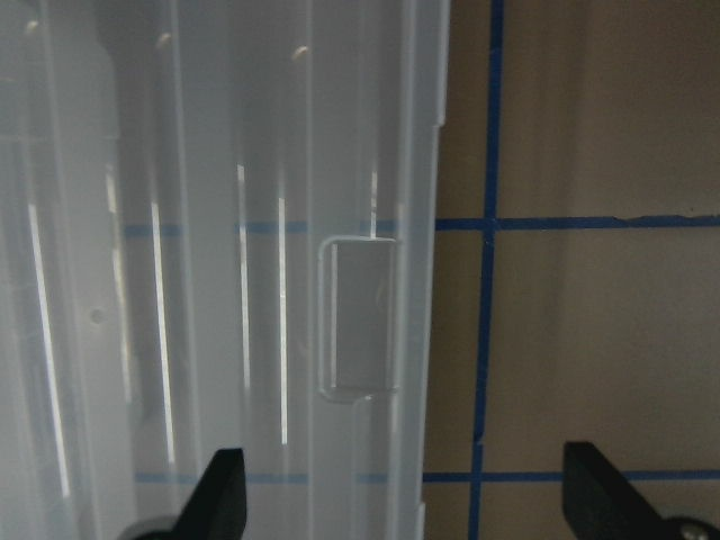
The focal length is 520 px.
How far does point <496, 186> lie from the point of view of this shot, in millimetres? 435
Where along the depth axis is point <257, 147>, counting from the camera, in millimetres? 431
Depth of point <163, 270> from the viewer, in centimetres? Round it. 45
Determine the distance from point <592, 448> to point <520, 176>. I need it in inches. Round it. 13
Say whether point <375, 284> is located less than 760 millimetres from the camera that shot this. Yes.
